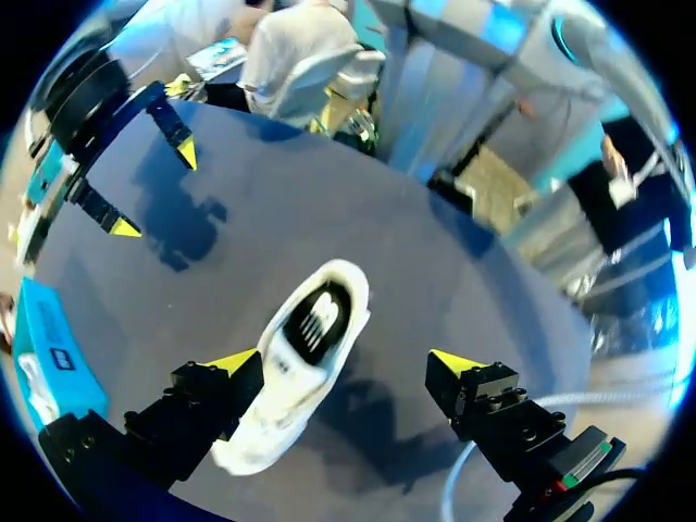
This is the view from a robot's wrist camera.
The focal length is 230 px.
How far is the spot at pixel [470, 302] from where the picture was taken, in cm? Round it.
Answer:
Close to 33 centimeters.
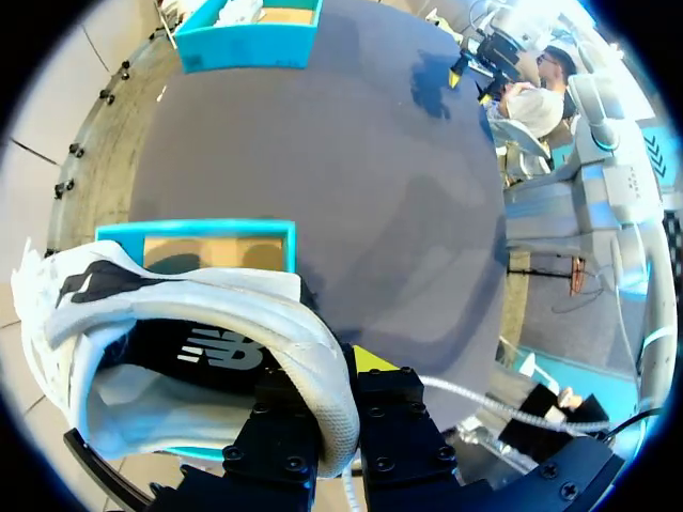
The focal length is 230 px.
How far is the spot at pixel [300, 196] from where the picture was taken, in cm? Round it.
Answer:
Close to 40 centimeters.
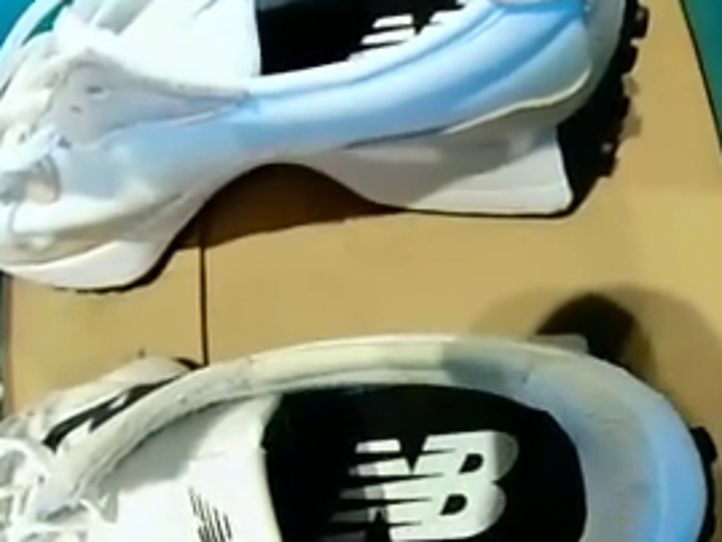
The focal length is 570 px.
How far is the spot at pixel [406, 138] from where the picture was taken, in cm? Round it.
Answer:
Close to 16 centimeters.
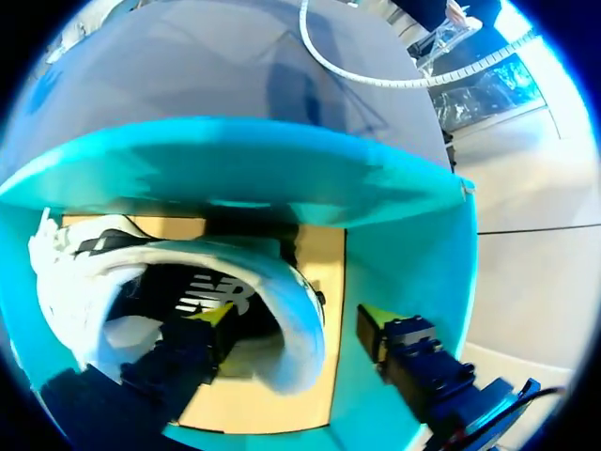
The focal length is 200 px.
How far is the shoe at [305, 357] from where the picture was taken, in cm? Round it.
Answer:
Close to 6 centimeters.
